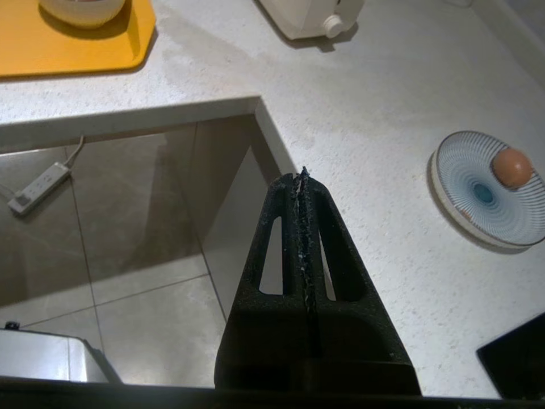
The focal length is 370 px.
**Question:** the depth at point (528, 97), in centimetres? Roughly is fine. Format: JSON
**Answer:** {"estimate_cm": 64}

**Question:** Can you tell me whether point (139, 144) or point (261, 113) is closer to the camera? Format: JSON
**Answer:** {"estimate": "point (261, 113)"}

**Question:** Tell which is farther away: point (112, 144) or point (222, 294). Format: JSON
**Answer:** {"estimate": "point (112, 144)"}

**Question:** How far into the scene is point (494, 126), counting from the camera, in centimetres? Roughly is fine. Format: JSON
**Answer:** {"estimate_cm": 58}

